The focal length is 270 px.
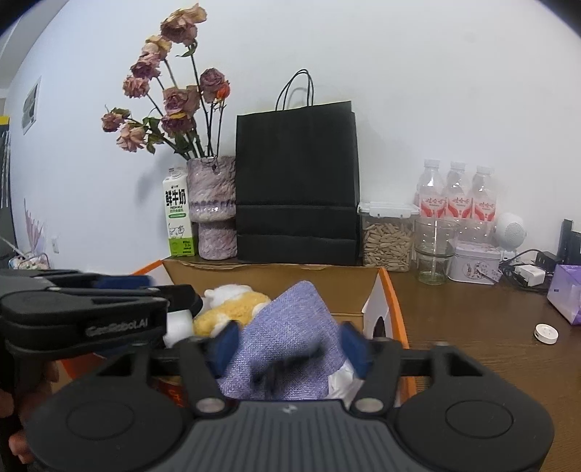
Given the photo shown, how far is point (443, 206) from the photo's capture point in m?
0.483

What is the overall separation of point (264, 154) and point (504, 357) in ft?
1.759

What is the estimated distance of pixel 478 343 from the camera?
0.263m

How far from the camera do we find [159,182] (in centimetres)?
75.6

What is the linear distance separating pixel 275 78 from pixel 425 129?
0.376m

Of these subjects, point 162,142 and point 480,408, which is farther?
point 162,142

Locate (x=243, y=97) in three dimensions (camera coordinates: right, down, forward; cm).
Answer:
(-12.4, -42.3, 59.3)

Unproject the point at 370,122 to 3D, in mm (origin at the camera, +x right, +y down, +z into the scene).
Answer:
(176, -310, 528)

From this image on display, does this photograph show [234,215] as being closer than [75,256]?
Yes

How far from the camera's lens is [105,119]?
0.491 metres

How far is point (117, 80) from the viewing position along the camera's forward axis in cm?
68.8

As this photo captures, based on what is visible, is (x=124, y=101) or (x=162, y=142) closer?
(x=162, y=142)

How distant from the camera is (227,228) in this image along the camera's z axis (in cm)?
61.4

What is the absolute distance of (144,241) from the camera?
85.2 centimetres

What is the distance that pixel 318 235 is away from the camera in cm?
52.6

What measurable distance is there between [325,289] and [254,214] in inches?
11.01

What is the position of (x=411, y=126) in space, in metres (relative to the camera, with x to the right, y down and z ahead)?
(0.265, -0.300, 0.500)

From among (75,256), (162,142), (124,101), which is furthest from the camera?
(75,256)

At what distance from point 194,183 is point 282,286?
1.193 feet

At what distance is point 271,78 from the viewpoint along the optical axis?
556 millimetres

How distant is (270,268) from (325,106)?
0.326 metres

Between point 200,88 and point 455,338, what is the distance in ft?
1.995

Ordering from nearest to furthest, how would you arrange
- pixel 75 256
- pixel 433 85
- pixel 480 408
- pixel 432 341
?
pixel 480 408, pixel 432 341, pixel 433 85, pixel 75 256
